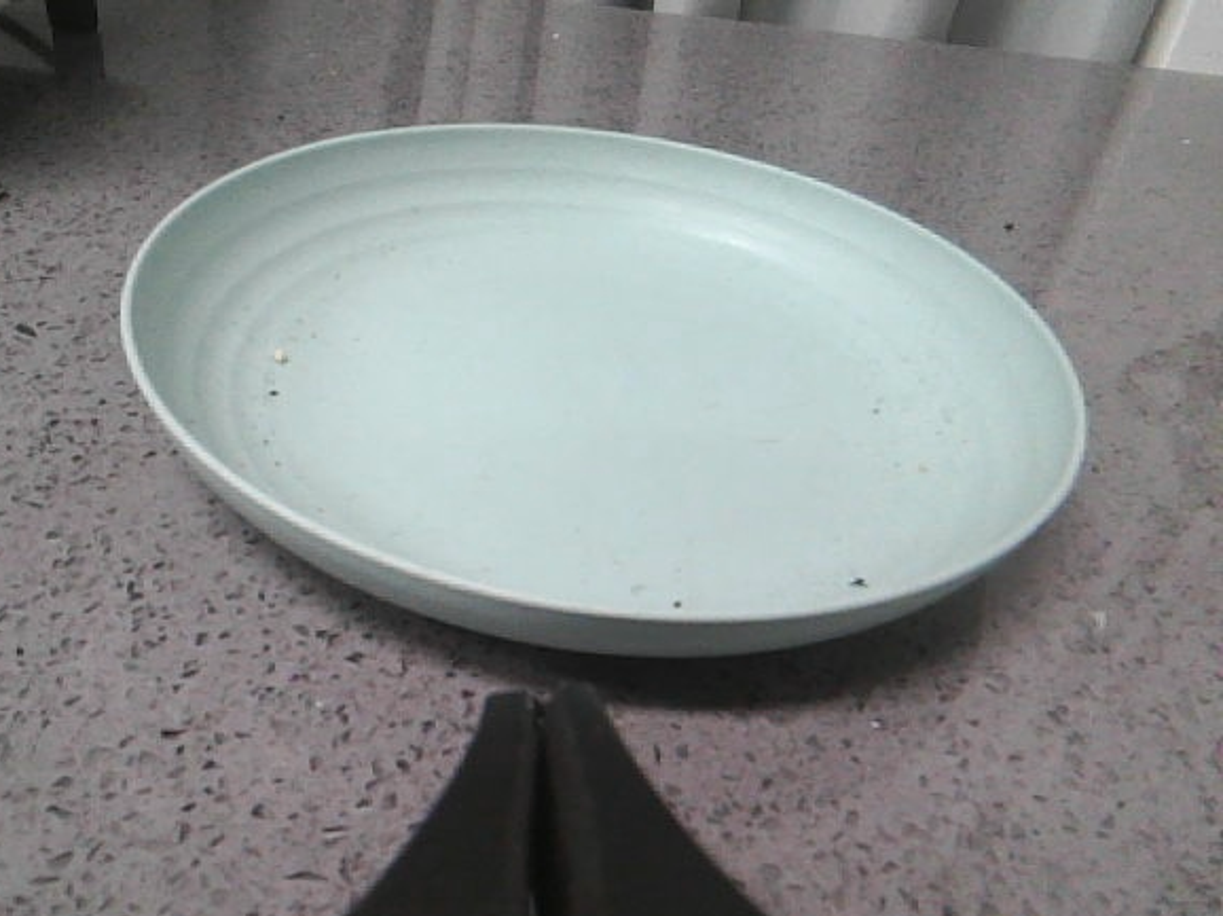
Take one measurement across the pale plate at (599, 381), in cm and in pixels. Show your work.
Real size ≈ 18.1 cm
Opposite edges: (120, 312), (1078, 472)
Apparent size = √((1078 - 120)² + (472 - 312)²) = 971 px
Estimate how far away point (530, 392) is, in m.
0.238
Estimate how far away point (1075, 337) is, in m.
0.294
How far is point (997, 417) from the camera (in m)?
0.232
